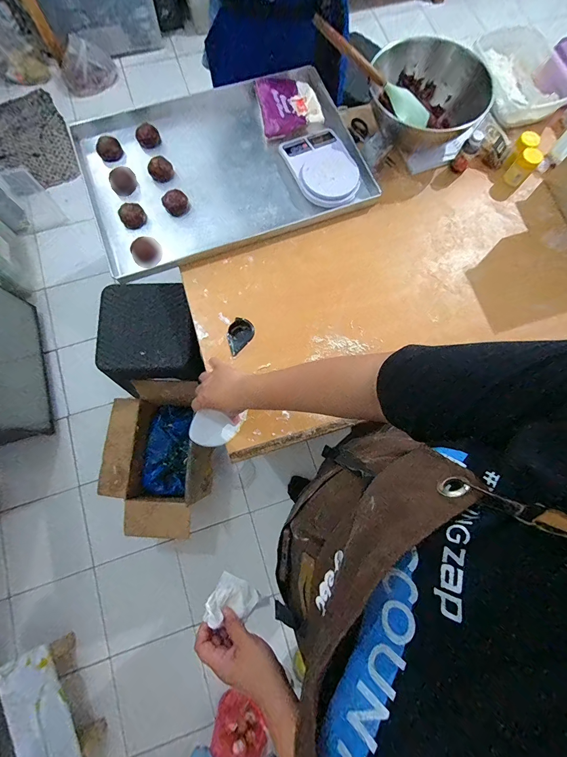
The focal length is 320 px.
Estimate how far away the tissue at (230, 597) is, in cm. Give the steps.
Edges: (244, 580), (213, 630)
True size ≈ 8.4 cm
Size in the image = √((244 - 213)² + (630 - 580)²) = 59 px
Depth = focal length · true size / size in the image = 320 · 8.4 / 59 = 45.6 cm
